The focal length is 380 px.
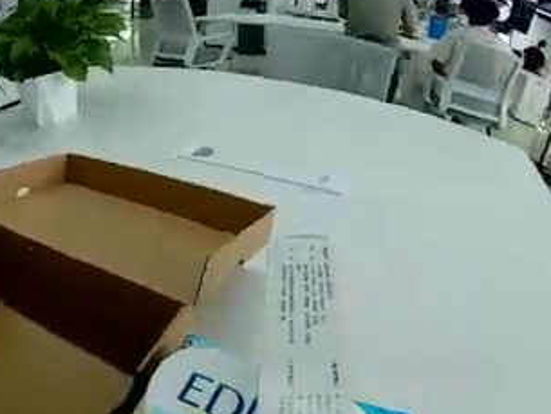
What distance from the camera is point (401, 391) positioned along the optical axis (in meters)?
0.294

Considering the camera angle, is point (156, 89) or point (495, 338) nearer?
point (495, 338)

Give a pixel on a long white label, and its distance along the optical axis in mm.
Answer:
(306, 367), 102 mm

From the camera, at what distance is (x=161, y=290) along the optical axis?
26.0 centimetres

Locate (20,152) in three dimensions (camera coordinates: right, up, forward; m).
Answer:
(-0.526, 0.141, 0.667)

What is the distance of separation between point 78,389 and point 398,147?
0.712 meters

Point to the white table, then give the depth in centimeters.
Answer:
(445, 277), 43.1 centimeters

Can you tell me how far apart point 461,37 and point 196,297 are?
8.031 feet

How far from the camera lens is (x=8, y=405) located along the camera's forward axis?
24.0 centimetres

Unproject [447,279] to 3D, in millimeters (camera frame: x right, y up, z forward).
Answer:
(210, -82, 429)

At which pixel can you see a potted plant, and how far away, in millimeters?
(56, 33), 667 millimeters

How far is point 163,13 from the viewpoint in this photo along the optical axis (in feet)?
8.186

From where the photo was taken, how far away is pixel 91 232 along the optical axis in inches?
13.03

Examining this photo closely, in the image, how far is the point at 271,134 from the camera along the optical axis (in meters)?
0.750

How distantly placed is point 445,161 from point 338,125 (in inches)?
9.58

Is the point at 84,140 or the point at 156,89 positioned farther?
the point at 156,89

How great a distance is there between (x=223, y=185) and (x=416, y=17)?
8.333 feet

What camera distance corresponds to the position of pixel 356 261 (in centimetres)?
44.2

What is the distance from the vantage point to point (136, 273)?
0.274 metres
